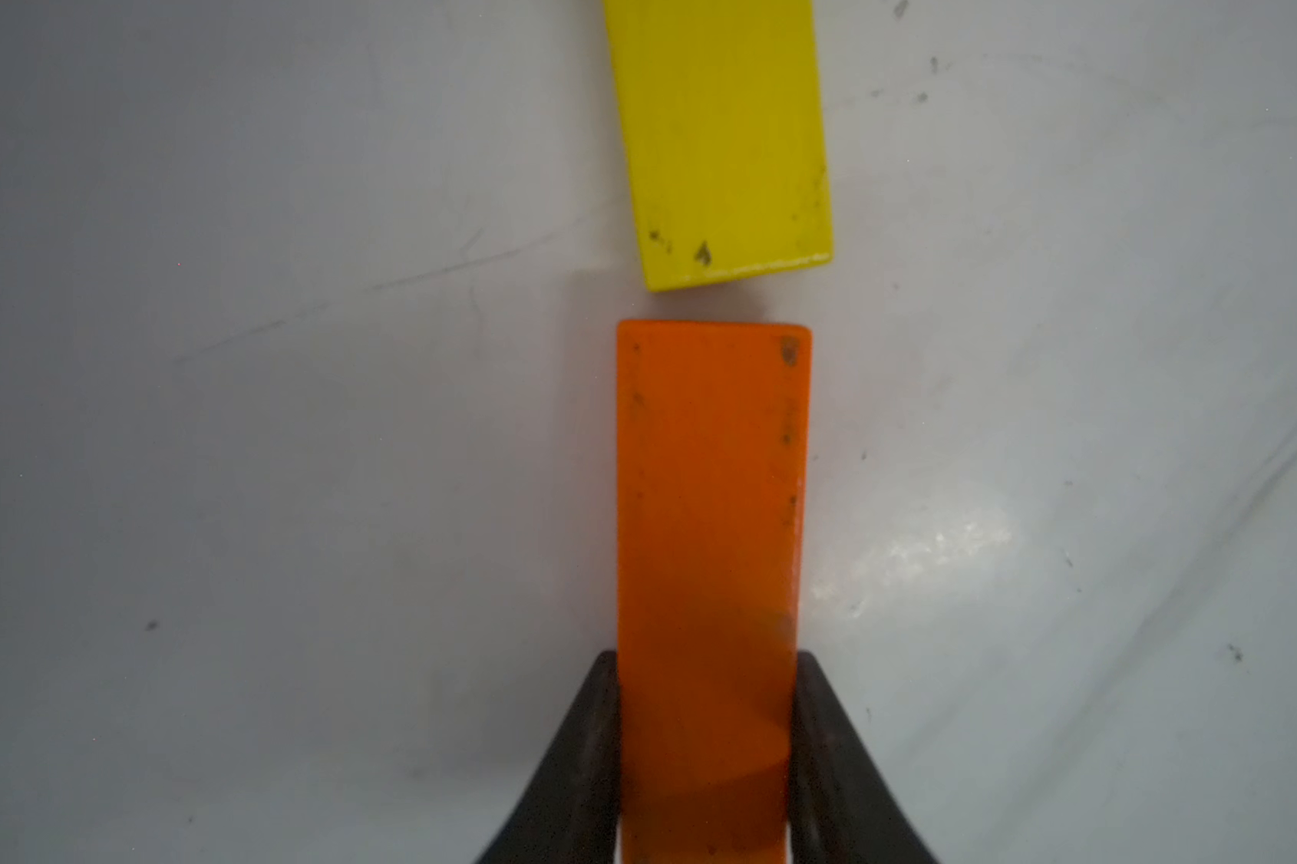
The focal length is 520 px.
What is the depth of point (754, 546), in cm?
7.7
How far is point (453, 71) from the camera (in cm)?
7.9
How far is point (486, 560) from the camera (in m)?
0.092
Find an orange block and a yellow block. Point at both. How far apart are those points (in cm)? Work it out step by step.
Orange block: pixel (709, 382), depth ~ 7.3 cm
Yellow block: pixel (709, 14), depth ~ 6.9 cm
Difference across the image ~ 4.6 cm
Depth difference = 7.3 - 6.9 = 0.4 cm
Total distance = sqrt(difference across the image**2 + depth difference**2) = sqrt(4.6**2 + 0.4**2) = 4.6 cm
